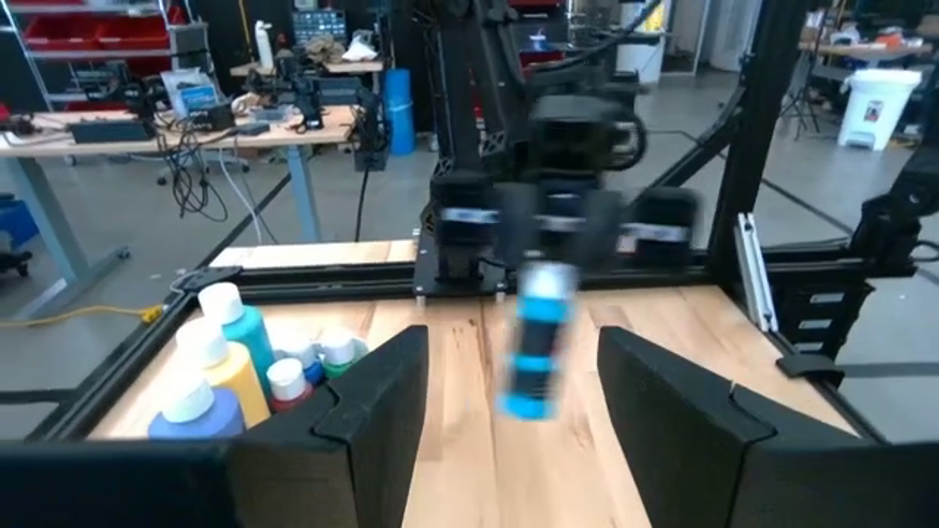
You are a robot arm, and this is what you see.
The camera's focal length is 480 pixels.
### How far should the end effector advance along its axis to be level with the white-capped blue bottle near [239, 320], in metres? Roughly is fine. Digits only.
0.23

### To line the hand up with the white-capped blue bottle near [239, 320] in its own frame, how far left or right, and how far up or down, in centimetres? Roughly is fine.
left 19, down 11

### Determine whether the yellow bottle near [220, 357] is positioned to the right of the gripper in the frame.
No.

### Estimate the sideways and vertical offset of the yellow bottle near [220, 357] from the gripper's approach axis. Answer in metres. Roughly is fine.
left 0.18, down 0.11

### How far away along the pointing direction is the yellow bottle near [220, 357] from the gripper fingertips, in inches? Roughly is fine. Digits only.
7

